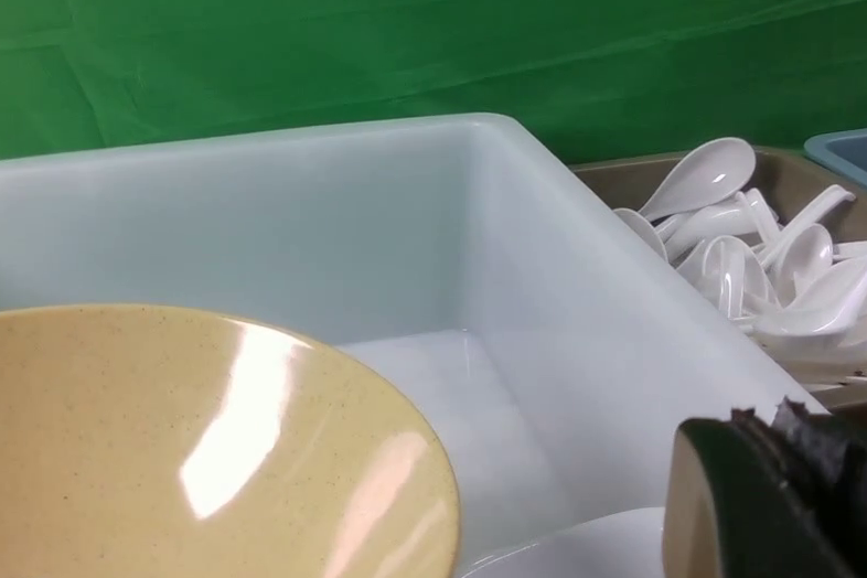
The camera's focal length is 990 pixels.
Operator: What would you say the width of the spoon seen at (x=709, y=175) is? [inches] Tell me briefly.
Robot: Around 1.5 in across.
Operator: How long is the spoon seen at (x=709, y=175) physically? [inches] Tell me briefly.
Robot: Maybe 3.3 in.
Operator: distance between the bowl seen at (x=120, y=462) and the spoon seen at (x=709, y=175)? [inches] Answer in a sentence.
Robot: I get 18.9 in.
